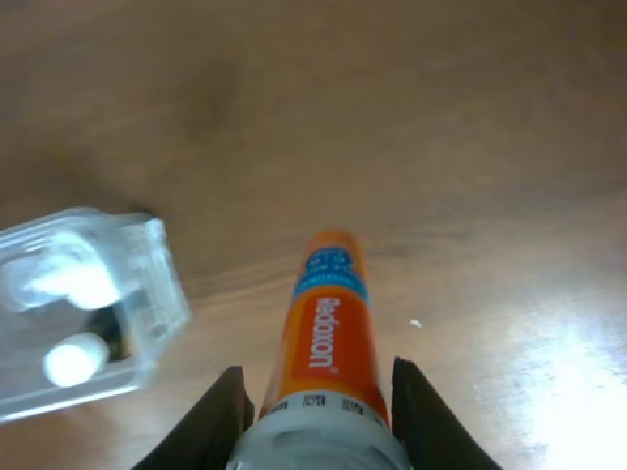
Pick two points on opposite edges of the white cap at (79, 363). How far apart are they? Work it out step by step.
Real size: about 3.1 cm
Opposite edges: (61, 342), (91, 377)
Size in pixels = sqrt((91 - 61)^2 + (377 - 342)^2) = 46 px
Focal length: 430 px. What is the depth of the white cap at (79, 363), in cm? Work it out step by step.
Depth = focal length * real size / size in pixels = 430 * 3.1 / 46 = 29.0 cm
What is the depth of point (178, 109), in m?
0.361
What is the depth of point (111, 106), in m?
0.370
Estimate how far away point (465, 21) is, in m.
0.316
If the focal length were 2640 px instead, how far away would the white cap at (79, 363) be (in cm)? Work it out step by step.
Depth = focal length * real size / size in pixels = 2640 * 3.1 / 46 = 177.9 cm
